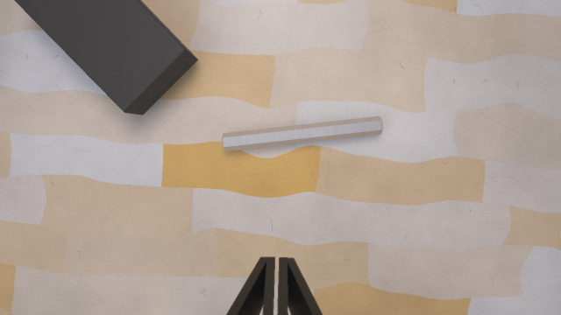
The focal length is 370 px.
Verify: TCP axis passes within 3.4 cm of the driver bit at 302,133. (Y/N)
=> Y.
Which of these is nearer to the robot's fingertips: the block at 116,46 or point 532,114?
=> Closer one's the block at 116,46.
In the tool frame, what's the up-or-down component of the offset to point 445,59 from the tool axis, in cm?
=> 4.3 cm up.
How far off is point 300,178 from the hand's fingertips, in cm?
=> Around 7.8 cm to point 300,178.
